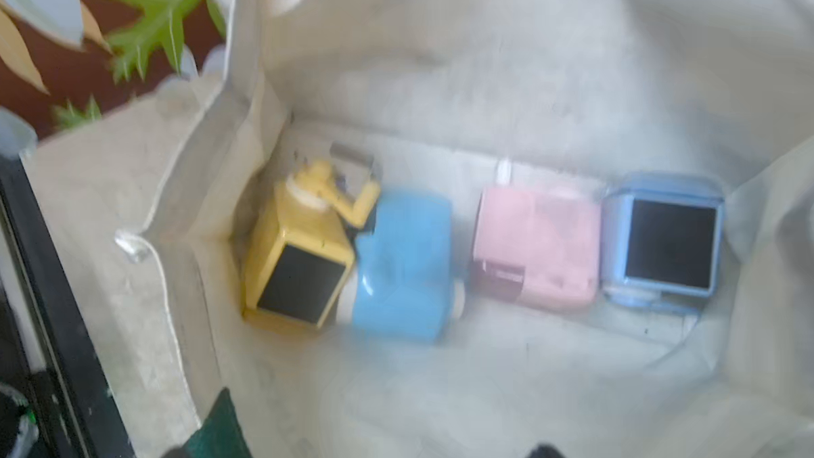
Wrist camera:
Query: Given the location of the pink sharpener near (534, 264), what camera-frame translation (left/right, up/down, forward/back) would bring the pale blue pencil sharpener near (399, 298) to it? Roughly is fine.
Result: 9 cm right, 2 cm up, 2 cm forward
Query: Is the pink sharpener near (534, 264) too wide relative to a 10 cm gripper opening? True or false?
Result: false
